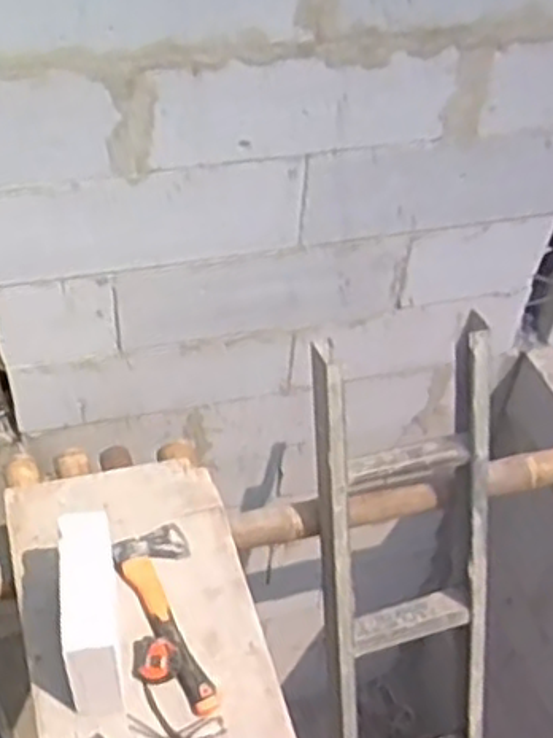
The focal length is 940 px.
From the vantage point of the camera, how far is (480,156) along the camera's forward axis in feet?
6.186

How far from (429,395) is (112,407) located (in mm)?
762

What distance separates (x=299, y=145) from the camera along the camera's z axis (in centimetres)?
173.4

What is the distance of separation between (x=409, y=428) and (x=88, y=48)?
1208 mm

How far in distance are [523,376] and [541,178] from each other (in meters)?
0.511

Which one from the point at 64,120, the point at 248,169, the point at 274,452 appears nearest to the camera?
the point at 64,120

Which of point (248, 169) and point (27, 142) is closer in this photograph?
point (27, 142)

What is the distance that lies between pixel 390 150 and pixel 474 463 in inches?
23.90

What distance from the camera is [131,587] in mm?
1540

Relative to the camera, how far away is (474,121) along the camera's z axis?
1.822 m

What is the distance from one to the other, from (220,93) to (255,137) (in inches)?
4.35

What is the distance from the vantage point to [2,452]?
2047 mm

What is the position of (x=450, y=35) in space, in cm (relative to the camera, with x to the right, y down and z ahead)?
(30.1, -57.0, 169.9)

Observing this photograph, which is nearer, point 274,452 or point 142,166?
point 142,166

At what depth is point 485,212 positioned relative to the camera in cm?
198.4

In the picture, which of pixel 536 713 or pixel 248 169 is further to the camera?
pixel 536 713

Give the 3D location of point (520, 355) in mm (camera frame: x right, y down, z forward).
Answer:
(586, -26, 2277)

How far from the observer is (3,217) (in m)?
1.646

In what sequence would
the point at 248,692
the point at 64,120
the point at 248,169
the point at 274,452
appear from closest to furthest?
the point at 248,692 < the point at 64,120 < the point at 248,169 < the point at 274,452

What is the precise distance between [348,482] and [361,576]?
1.036 meters

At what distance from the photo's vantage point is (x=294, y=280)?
6.368ft

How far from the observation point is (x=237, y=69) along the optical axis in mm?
1601

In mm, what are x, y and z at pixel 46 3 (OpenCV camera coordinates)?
(-340, -533, 1440)
